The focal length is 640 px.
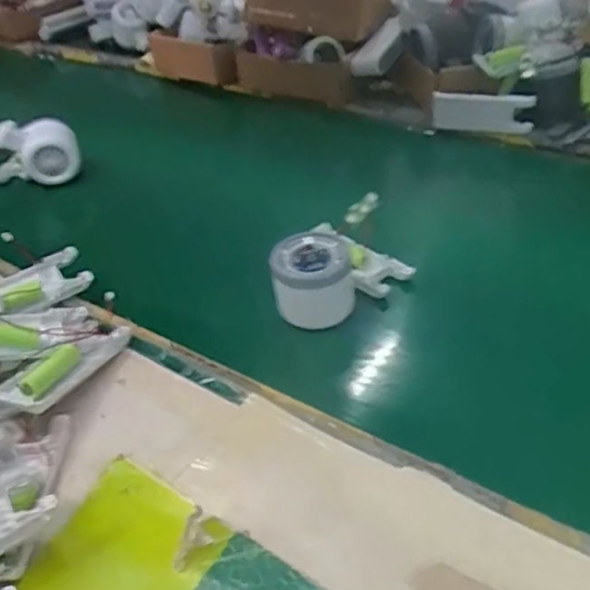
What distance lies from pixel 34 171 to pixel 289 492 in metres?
0.52

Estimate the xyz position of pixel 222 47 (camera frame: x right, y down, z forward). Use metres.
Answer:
(-0.099, -0.338, 0.876)

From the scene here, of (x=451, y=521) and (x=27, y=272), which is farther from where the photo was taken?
(x=27, y=272)

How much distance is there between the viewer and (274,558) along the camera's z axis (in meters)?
0.34

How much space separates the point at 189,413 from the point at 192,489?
5.6 centimetres

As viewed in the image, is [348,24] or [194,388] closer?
[194,388]

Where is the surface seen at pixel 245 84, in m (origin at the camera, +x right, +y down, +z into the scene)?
(-0.068, -0.288, 0.877)

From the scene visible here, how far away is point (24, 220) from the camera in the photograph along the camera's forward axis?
2.720 feet

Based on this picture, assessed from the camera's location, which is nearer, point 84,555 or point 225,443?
point 84,555

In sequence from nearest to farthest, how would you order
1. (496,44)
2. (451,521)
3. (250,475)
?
(451,521) → (250,475) → (496,44)

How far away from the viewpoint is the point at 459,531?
335 millimetres

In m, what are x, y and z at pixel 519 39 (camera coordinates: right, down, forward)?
(0.246, -0.281, 0.694)

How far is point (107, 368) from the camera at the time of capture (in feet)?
1.50

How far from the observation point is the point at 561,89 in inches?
26.33

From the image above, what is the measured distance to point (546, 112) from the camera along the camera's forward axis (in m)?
0.68

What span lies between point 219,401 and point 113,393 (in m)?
0.08

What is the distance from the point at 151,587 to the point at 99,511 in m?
0.06

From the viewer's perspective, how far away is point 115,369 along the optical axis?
1.514ft

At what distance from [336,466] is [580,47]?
55.0cm

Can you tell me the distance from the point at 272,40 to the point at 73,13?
581mm

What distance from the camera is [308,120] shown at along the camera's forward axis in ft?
2.86

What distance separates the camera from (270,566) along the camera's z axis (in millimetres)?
332

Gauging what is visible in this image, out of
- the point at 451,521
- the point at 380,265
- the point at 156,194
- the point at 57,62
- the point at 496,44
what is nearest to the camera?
the point at 451,521
